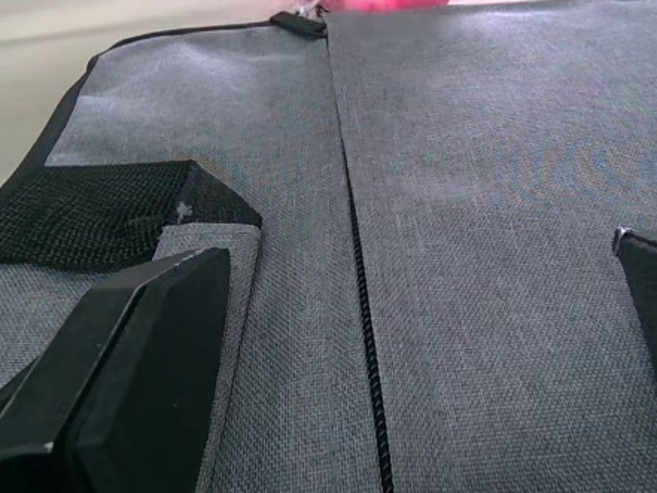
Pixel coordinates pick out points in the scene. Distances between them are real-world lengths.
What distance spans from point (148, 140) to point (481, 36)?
0.114 metres

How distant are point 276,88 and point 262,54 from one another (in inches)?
1.23

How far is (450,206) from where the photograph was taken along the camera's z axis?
0.125m

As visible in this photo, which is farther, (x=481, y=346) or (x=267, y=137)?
(x=267, y=137)

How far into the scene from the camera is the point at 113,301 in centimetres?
7.2

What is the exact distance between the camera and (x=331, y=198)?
0.134 meters

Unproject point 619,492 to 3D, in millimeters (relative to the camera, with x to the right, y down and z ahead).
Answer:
(40, 34, 81)

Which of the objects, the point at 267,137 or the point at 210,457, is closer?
the point at 210,457

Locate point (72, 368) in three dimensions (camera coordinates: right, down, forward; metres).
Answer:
(-0.026, 0.012, 0.062)

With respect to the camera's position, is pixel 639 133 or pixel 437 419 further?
pixel 639 133

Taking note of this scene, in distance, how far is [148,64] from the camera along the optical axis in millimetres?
205

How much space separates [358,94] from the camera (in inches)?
6.66

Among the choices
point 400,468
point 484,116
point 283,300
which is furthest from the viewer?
point 484,116

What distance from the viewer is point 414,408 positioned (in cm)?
9.1

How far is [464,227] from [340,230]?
2.6 centimetres

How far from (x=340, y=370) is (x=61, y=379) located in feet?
0.156

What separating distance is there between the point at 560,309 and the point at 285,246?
0.055 meters

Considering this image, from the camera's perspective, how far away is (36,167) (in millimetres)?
153

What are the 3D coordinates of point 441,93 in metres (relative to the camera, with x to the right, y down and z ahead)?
(0.032, -0.044, 0.164)

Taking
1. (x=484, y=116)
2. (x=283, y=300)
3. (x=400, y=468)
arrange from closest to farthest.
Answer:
(x=400, y=468) → (x=283, y=300) → (x=484, y=116)

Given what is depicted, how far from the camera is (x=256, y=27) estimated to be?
228 millimetres

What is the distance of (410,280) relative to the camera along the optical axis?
0.362 feet

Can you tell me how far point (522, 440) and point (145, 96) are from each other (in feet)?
0.496
